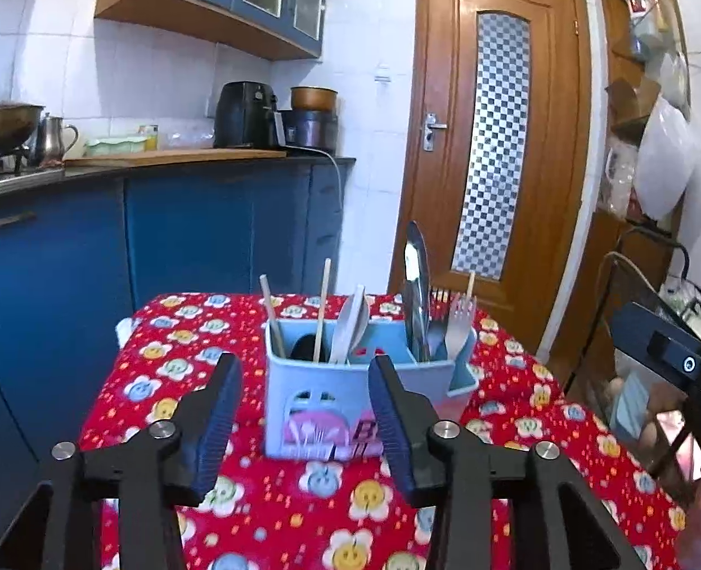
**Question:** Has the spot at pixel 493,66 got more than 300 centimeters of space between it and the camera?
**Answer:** nope

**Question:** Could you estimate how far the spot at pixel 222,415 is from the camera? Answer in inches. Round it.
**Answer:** Depth: 4 inches.

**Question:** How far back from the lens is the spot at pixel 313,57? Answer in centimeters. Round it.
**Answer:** I'd say 150 centimeters.

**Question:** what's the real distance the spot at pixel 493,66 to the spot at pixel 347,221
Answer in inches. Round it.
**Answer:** Around 43 inches, point to point.

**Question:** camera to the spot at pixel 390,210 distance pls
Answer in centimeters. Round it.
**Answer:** Its depth is about 169 centimeters.

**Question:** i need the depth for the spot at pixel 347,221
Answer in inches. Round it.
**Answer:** Approximately 70 inches.

